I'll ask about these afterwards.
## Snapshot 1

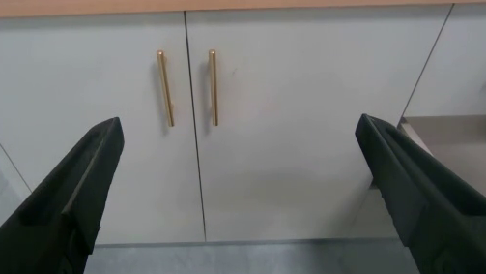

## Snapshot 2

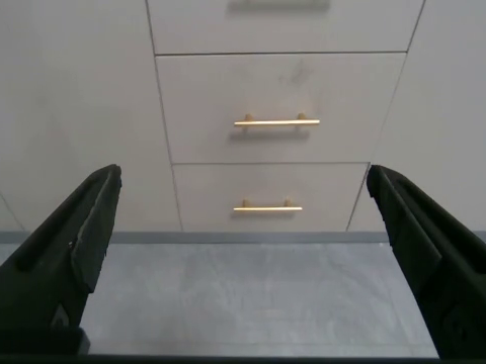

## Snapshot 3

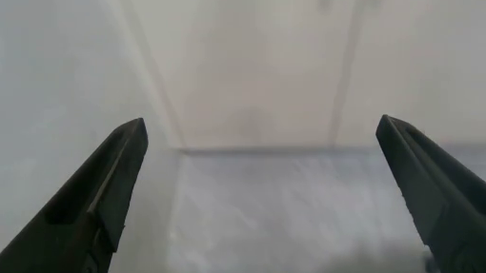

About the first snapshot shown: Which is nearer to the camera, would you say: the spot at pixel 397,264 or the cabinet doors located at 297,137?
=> The cabinet doors located at 297,137
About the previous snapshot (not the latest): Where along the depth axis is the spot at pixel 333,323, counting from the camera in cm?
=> ~74.2 centimeters
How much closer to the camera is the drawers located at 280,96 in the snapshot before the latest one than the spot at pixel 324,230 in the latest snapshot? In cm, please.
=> 20.4 centimeters
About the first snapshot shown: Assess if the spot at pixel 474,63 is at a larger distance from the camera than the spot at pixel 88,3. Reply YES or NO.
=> YES
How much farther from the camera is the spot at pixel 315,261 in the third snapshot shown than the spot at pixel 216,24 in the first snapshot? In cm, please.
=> 29.0 centimeters
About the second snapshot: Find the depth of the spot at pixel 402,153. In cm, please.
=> ~71.5 centimeters
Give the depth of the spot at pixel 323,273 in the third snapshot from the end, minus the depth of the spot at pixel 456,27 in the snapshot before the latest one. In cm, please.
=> 39.9 centimeters
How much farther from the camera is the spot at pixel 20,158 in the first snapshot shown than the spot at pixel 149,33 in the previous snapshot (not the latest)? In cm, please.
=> 10.5 centimeters
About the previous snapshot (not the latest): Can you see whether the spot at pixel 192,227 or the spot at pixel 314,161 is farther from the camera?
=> The spot at pixel 192,227
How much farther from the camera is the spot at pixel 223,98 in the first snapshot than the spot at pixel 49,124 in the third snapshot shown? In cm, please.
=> 15.8 centimeters
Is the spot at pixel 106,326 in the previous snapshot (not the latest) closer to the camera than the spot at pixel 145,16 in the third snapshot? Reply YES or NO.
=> NO
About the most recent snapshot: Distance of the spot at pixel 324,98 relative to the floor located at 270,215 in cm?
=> ~35.5 centimeters
